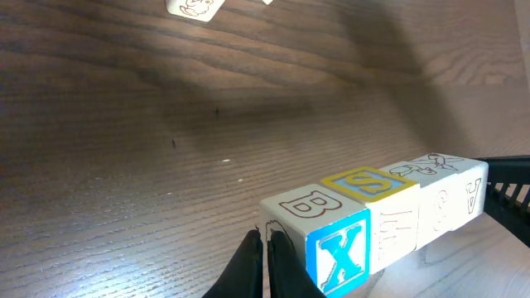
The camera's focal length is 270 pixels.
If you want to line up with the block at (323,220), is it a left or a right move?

Right

